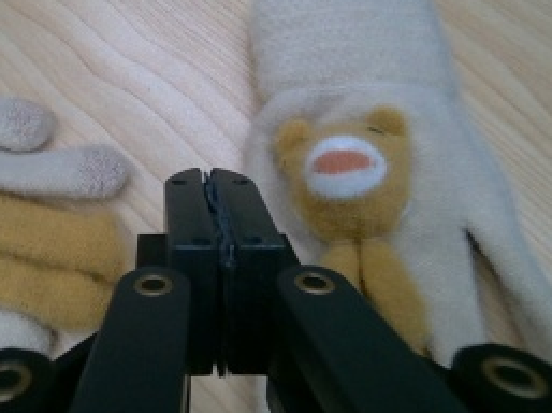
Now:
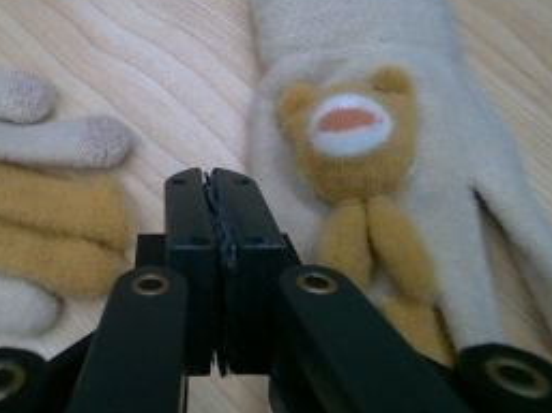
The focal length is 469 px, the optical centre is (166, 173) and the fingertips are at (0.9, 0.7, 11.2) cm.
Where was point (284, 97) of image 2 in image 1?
[280, 133]
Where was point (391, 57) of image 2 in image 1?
[388, 96]
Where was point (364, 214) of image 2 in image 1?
[356, 255]
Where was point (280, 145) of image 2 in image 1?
[275, 181]
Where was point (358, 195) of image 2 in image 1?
[351, 236]
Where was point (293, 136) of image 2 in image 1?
[288, 173]
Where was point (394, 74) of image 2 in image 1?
[390, 114]
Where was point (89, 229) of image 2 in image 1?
[83, 262]
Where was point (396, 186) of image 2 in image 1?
[389, 228]
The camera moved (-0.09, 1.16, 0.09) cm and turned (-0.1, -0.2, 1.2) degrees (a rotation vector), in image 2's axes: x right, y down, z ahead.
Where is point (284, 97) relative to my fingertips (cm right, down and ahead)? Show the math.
Same point in image 1: (280, 133)
Lens distortion: small
Corrected for the turn = (280, 133) rotated by (0.1, 0.2, -1.2) degrees = (281, 130)
Parallax in y = 130 - 97 = 33 px
Pixels from centre = 130 - 173 = -43 px
Depth = (focal length * move down - pixels from centre * move ahead) / parallax = (469 * 1.16 - (-43) * 0.09) / 33 = (544.04 - (-3.87)) / 33 = 547.91 / 33 = 16.6 cm
Right of the camera = (x - centre x) * depth / focal length = (284 - 166) * 16.6 / 469 = 4.2 cm
Down from the camera = (y - centre y) * depth / focal length = (97 - 173) * 16.6 / 469 = -2.7 cm
From the fingertips = (right, down, depth) - fingertips = (4.2, -2.7, 16.6) - (0.9, 0.7, 11.2) = (3.3, -3.4, 5.4) cm
Between the fingers? no
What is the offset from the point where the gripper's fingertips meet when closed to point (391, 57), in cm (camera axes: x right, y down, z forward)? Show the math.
Same point in image 1: (388, 96)
Lens distortion: small
Corrected for the turn = (388, 96) rotated by (0.1, 0.2, -1.2) degrees = (388, 90)
Parallax in y = 90 - 57 = 33 px
Pixels from centre = 90 - 173 = -83 px
Depth = (focal length * move down - pixels from centre * move ahead) / parallax = (469 * 1.16 - (-83) * 0.09) / 33 = (544.04 - (-7.47)) / 33 = 551.51 / 33 = 16.7 cm
Right of the camera = (x - centre x) * depth / focal length = (391 - 166) * 16.7 / 469 = 8.0 cm
Down from the camera = (y - centre y) * depth / focal length = (57 - 173) * 16.7 / 469 = -4.1 cm
From the fingertips = (right, down, depth) - fingertips = (8.0, -4.1, 16.7) - (0.9, 0.7, 11.2) = (7.1, -4.8, 5.5) cm
Between the fingers? no
